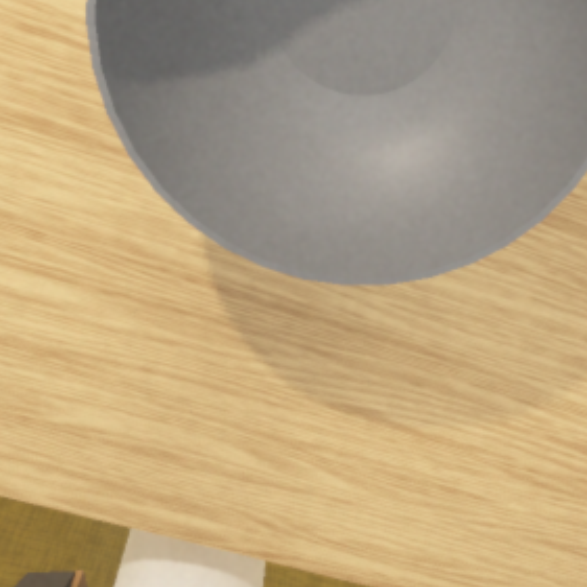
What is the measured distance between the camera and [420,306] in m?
0.43

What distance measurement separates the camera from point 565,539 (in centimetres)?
49.5

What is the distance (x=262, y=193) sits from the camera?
365 mm

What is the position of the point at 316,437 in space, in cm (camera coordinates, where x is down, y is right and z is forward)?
(7.3, 1.2, 46.8)

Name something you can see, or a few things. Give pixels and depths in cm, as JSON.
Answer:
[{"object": "bowl", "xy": [364, 5], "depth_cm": 35.7}]

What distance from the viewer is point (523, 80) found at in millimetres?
350

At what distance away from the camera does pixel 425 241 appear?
0.35 m

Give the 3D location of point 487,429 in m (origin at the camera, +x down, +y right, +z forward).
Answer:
(0.069, 0.099, 0.460)

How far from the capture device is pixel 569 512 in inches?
19.11

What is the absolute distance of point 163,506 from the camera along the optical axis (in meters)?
0.49

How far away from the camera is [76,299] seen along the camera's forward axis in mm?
435
